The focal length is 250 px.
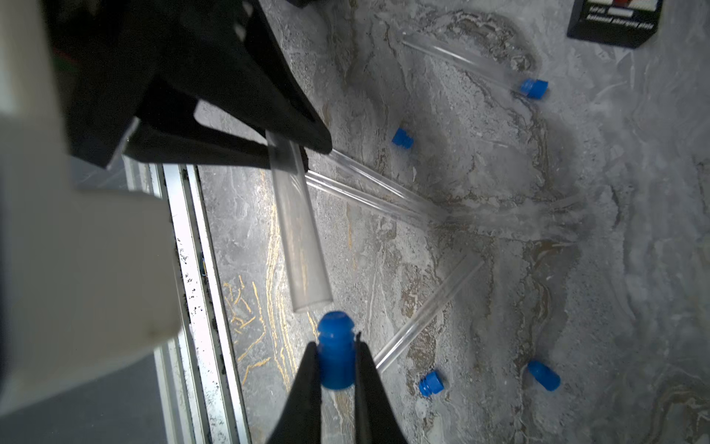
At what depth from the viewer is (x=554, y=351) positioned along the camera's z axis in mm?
233

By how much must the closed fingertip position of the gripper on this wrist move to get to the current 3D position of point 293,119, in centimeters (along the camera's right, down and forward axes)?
(-2.3, -9.1, 1.5)

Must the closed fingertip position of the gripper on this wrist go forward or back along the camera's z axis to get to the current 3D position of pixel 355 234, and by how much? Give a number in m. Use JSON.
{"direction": "forward", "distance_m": 0.170}

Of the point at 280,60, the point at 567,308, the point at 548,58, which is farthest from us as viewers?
the point at 548,58

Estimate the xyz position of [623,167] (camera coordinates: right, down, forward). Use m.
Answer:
(0.277, -0.046, 0.246)

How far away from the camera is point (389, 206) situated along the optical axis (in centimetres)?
26.4

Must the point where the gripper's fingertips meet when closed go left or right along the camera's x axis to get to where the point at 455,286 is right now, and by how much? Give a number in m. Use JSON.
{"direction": "right", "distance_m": 0.109}

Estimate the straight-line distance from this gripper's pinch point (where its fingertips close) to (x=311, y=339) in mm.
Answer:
181

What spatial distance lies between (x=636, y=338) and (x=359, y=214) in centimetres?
27.6

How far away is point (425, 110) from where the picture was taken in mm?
273

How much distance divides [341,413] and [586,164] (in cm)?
33.8

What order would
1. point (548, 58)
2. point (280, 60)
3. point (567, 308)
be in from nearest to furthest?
point (280, 60)
point (567, 308)
point (548, 58)

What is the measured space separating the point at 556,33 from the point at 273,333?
42.7 cm

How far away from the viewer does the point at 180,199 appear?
29.3 cm

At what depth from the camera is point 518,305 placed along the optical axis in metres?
0.241

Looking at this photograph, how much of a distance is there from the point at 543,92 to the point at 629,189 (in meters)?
0.122

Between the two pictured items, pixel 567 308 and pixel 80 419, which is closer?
pixel 567 308

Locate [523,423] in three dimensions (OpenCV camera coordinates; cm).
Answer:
(16.6, 17.8, 23.0)

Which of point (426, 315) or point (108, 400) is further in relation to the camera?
point (108, 400)

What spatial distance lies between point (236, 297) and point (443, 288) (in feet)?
0.720

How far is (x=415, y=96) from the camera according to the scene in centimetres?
27.5

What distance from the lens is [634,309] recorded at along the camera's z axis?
0.231m

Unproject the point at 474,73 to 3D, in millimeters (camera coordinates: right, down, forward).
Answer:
(143, -146, 271)

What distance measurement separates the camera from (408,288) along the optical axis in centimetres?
25.4

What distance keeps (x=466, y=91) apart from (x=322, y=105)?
15.9cm

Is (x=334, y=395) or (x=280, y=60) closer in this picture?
(x=280, y=60)

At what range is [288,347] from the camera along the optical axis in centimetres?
26.1
